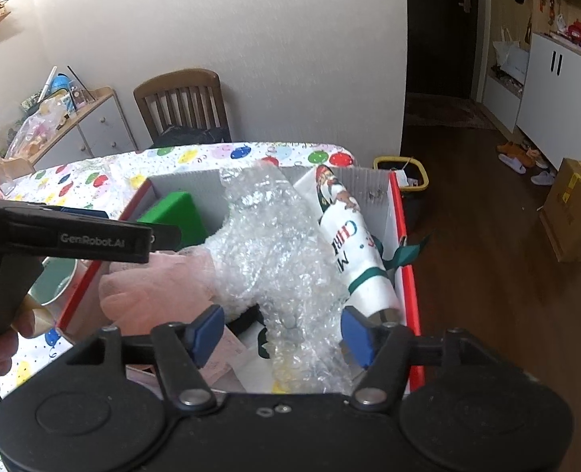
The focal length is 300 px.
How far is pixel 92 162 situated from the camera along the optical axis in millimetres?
623

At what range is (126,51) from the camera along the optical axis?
0.961 metres

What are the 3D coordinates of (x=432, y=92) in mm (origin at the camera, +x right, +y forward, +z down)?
(1345, 2350, -1358)

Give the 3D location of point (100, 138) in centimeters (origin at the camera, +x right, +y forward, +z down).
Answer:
(-82.2, 105.4, -42.9)

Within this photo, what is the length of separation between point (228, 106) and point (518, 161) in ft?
6.218

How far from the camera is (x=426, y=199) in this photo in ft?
4.785

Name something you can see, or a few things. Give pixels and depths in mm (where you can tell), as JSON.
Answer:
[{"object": "sponge", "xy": [175, 217]}, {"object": "rolled Christmas-print cloth", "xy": [354, 245], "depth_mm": 194}, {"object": "bubble wrap", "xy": [267, 241]}, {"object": "box", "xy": [408, 302], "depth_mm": 181}]

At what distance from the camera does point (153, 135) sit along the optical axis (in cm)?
124.3

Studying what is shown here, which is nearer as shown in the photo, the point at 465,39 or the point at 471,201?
the point at 471,201

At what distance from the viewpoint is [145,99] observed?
3.640ft

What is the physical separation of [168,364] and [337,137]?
1.293m

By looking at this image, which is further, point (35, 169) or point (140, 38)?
point (140, 38)

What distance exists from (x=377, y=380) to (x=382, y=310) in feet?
0.347

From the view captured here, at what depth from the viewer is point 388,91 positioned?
106.1cm

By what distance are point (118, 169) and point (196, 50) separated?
2.392ft

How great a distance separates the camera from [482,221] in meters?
1.315

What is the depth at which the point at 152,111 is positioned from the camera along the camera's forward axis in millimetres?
1178

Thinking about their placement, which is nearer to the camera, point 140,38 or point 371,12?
point 371,12
